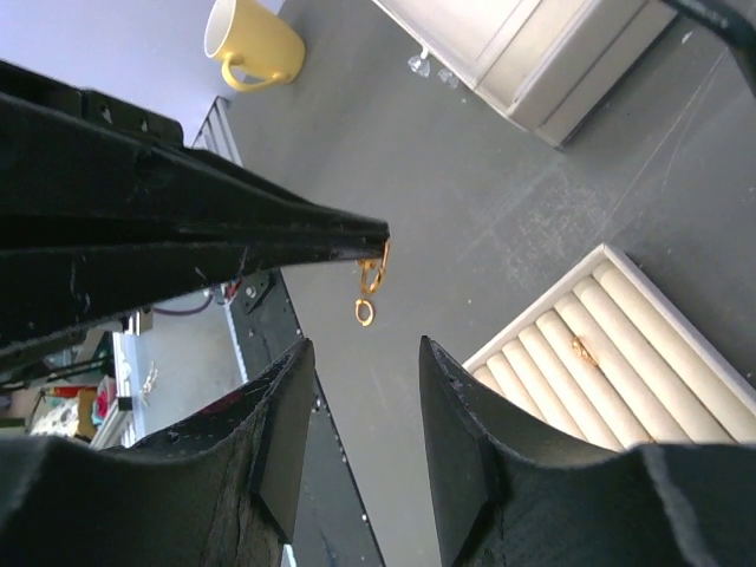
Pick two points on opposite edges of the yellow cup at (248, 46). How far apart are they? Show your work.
True span: about 12.0 cm
Edges: (204, 46), (304, 46)
Apparent span = 304 - 204 = 100 px
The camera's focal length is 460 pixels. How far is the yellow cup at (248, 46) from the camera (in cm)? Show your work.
Depth = focal length * true span / apparent span = 460 * 12.0 / 100 = 55.2 cm
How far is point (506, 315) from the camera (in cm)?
33.1
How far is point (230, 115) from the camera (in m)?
0.739
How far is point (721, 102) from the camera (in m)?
0.251
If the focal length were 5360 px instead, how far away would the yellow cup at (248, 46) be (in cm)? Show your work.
Depth = focal length * true span / apparent span = 5360 * 12.0 / 100 = 643.2 cm
